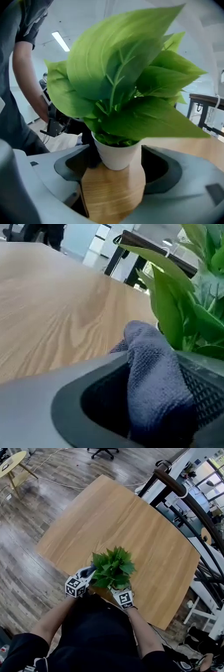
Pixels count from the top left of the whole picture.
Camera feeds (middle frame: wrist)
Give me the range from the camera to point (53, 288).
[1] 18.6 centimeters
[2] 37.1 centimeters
[2]
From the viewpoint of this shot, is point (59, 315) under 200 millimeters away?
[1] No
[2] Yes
[1]
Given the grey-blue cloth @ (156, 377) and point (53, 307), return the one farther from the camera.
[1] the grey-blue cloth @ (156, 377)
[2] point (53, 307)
[2]
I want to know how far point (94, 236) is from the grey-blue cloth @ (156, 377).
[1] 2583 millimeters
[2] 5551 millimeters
[2]
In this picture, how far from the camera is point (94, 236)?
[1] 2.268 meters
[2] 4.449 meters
[2]
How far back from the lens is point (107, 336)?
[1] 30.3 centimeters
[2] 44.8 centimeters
[1]
